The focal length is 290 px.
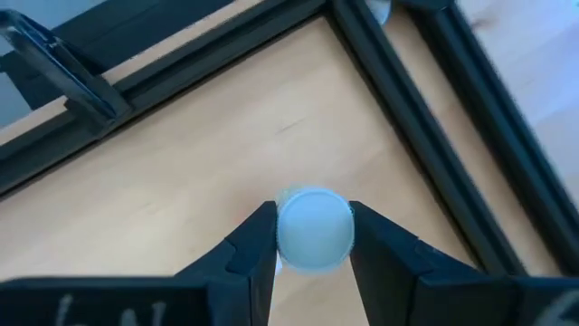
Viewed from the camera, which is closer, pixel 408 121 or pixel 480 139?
pixel 408 121

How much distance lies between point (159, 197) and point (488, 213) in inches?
8.28

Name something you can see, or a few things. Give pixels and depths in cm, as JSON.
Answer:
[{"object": "white cap", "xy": [315, 229], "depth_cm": 9.1}]

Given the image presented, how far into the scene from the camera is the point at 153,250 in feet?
0.607

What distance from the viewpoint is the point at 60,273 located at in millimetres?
179

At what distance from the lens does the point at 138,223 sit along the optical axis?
0.184m

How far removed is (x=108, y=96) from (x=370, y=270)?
157mm

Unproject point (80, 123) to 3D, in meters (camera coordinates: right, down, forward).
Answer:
(-0.117, -0.021, 0.163)

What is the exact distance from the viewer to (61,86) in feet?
0.480

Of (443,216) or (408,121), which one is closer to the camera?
(408,121)

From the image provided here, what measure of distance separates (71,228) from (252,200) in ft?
0.369

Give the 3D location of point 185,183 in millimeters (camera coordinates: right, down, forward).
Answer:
(-67, 13, 187)

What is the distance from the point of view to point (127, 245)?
0.601ft

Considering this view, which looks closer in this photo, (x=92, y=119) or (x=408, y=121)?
(x=92, y=119)

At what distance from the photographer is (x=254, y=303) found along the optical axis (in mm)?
63

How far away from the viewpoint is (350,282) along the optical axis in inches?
7.84

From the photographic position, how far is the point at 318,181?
19.7cm

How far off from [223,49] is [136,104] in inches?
2.35
